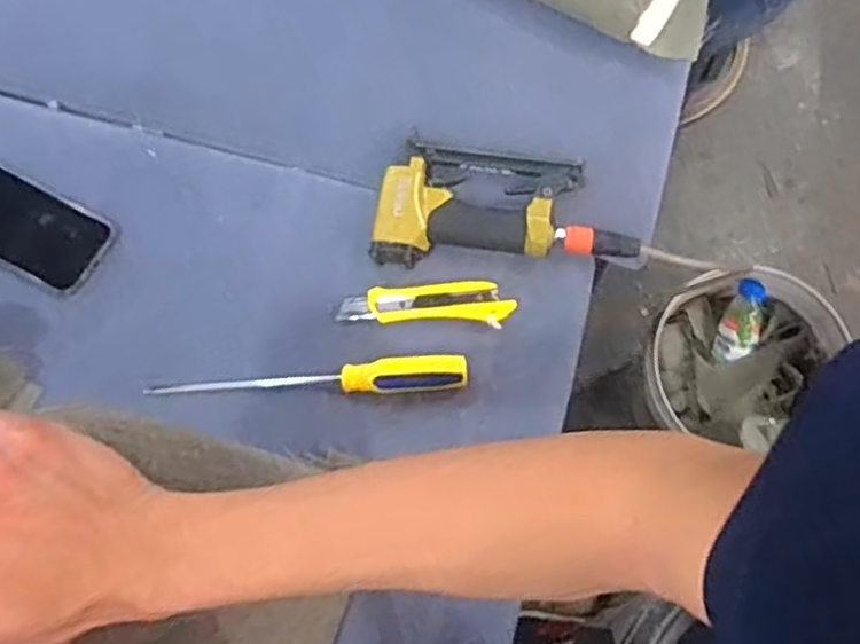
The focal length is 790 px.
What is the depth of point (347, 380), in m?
0.703
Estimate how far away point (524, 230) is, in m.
0.749
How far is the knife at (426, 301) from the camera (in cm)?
76.2
